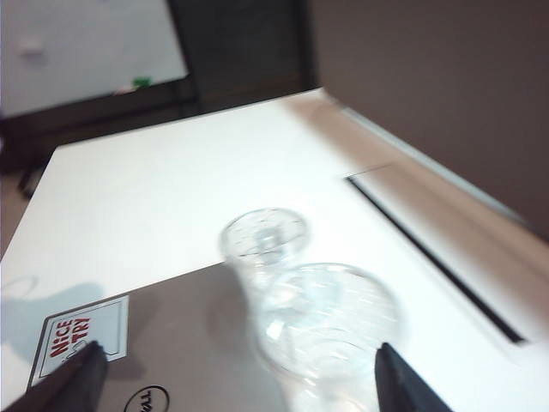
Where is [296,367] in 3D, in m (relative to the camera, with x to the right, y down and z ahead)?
(0.017, 0.159, 0.382)

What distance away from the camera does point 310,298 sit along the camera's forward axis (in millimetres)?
457

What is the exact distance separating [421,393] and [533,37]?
1.452 ft

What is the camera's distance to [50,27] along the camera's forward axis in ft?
7.261

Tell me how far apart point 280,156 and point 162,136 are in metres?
0.364

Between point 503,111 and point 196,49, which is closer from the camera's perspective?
point 503,111

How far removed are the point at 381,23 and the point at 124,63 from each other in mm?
2264

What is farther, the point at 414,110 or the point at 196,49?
the point at 196,49

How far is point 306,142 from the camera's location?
2.752ft

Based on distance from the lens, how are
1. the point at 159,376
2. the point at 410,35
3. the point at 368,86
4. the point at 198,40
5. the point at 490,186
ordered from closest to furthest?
the point at 159,376 → the point at 490,186 → the point at 410,35 → the point at 368,86 → the point at 198,40

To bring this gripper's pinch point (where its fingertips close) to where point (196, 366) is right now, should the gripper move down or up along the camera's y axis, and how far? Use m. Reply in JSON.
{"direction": "down", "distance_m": 0.119}

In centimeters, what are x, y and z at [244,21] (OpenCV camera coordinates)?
(-27.0, -143.1, 306.8)

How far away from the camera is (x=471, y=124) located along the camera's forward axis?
0.526 meters

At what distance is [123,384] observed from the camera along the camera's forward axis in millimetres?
373

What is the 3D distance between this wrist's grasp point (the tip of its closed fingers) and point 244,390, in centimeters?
28.5

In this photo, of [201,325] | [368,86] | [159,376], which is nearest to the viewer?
[159,376]

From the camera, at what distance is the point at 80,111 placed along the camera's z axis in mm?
2546

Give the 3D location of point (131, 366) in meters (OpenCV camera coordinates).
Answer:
(-0.147, 0.161, 0.389)

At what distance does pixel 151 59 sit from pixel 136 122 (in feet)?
1.471

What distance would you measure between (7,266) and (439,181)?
69.0 centimetres

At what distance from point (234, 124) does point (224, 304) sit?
644 mm

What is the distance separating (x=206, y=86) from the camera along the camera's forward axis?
3078 mm

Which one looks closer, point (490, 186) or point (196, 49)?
point (490, 186)

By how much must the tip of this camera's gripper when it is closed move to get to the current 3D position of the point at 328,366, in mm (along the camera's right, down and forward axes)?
(57, 119, 283)

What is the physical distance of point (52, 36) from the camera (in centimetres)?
223.9

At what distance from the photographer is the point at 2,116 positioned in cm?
232.8

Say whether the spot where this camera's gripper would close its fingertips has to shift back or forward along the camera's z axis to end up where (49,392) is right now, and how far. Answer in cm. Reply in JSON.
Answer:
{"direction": "back", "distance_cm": 2.1}
